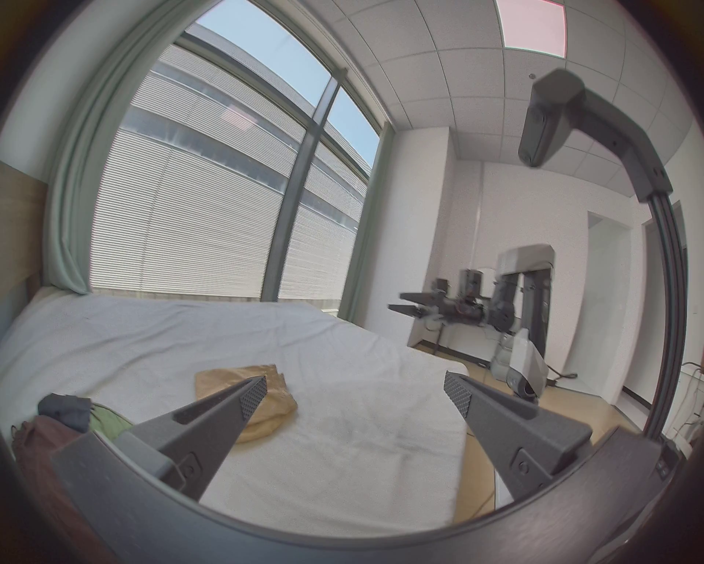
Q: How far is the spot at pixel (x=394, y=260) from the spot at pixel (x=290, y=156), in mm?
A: around 1525 millimeters
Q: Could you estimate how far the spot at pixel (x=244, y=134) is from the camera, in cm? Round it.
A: around 107 centimeters
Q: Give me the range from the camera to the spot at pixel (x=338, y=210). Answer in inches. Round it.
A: around 79 inches
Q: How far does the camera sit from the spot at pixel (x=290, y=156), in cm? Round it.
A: around 145 centimeters
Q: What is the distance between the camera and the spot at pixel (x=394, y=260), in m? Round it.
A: around 2.18 meters
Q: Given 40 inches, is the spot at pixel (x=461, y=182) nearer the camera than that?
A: no
